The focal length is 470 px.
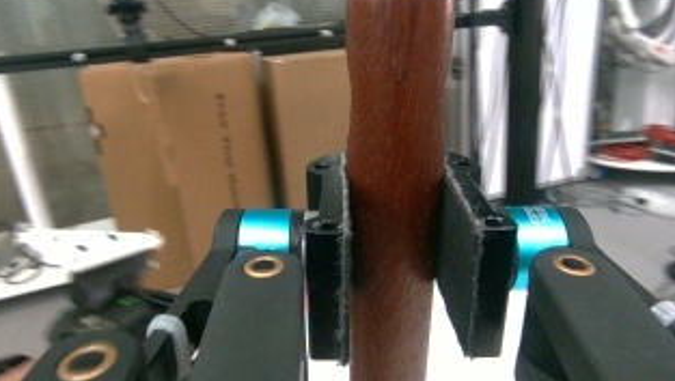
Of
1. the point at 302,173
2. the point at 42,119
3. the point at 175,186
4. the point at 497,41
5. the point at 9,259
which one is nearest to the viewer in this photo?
the point at 175,186

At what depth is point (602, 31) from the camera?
7.994 feet

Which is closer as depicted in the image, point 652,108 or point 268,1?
point 268,1

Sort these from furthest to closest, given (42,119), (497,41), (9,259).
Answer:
(42,119) → (9,259) → (497,41)

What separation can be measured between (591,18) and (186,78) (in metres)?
2.005

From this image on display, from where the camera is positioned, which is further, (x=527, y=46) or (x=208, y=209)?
(x=208, y=209)

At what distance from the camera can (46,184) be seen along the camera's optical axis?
94.10 inches

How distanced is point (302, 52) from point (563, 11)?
4.093 feet

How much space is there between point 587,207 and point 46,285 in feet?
8.301

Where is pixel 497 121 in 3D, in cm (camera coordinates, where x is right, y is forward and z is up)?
(52.6, 153.2, 22.8)

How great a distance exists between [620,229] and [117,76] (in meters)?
2.197

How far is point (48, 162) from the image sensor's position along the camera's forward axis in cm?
236.1

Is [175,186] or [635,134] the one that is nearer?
[175,186]

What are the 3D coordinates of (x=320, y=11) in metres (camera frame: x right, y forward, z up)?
(-0.096, 2.597, 1.006)

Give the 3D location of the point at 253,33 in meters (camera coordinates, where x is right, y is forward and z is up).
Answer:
(-0.211, 1.162, 0.395)

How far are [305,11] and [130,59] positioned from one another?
1.647 metres

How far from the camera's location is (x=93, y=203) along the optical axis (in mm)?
2504

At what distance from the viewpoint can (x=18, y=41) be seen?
212.6cm

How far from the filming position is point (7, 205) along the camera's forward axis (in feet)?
7.500

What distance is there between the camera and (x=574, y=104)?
242.1cm

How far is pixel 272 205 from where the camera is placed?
1963 millimetres

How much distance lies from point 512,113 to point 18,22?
2.171 m

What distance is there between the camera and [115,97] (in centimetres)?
158.4
